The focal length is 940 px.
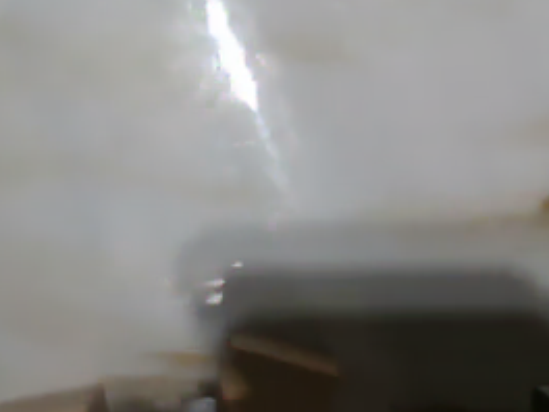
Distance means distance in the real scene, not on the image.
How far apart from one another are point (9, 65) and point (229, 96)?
0.066m

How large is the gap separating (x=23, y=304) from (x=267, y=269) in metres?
0.073

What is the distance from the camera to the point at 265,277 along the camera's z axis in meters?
0.278

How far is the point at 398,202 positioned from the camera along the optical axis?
28.0 cm

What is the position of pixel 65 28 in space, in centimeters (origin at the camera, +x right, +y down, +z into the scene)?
(-6.2, -5.3, 27.4)

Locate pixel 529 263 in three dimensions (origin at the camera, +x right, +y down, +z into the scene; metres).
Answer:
(0.075, 0.017, 0.283)

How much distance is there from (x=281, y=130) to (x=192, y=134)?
0.026 metres

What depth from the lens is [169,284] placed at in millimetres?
276

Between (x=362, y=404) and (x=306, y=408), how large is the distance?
2.3 cm

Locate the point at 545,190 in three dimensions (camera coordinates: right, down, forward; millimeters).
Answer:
(79, -5, 283)

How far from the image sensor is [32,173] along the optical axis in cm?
27.4

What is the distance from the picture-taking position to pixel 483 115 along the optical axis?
0.281 meters

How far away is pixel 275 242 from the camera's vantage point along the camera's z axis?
0.278 m

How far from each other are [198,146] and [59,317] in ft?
0.214

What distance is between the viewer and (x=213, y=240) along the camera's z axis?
0.909 ft

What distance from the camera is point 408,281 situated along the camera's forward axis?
11.04 inches

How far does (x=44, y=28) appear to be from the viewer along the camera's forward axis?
0.897 feet
